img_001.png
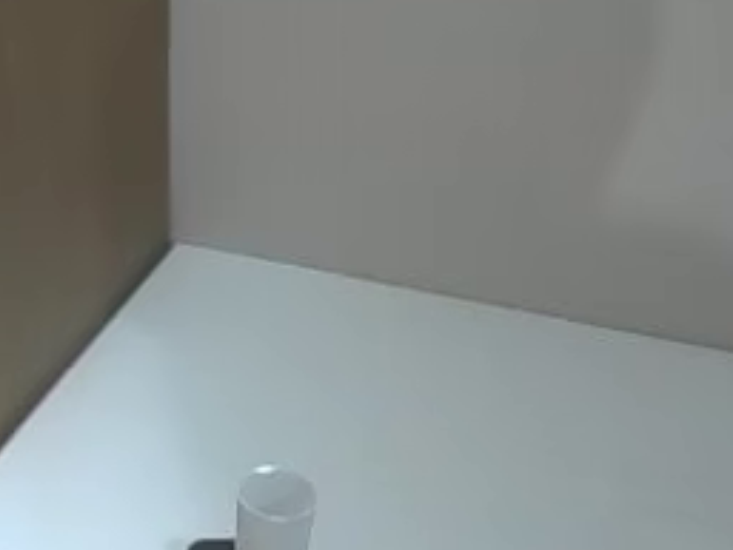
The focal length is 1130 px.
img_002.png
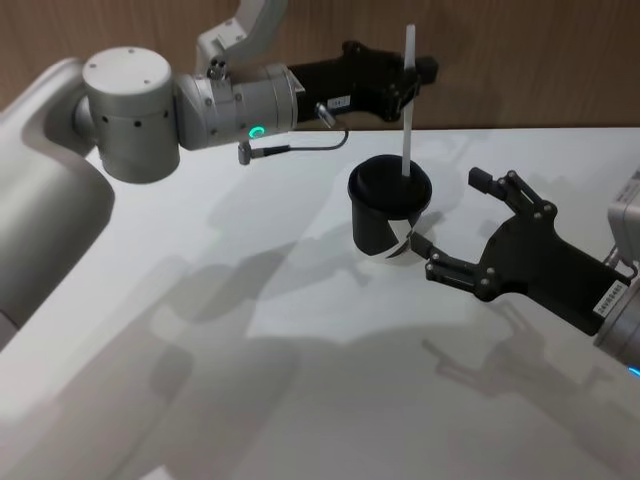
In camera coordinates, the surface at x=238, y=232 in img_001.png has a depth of 76.2 cm.
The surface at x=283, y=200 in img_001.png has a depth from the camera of 74.1 cm.
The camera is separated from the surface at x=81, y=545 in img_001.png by 51.7 cm.
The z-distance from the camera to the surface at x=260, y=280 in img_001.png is 74.9 cm.
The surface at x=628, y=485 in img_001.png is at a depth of 58.7 cm.
